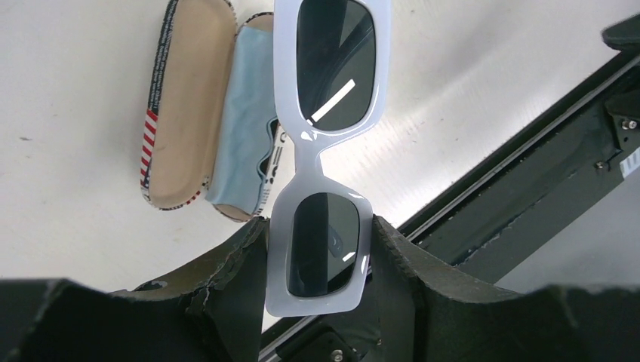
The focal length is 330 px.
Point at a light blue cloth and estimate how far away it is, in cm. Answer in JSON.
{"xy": [245, 145], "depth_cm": 25.9}
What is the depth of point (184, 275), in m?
0.08
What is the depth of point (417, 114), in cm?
32.0
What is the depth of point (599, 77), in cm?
36.4
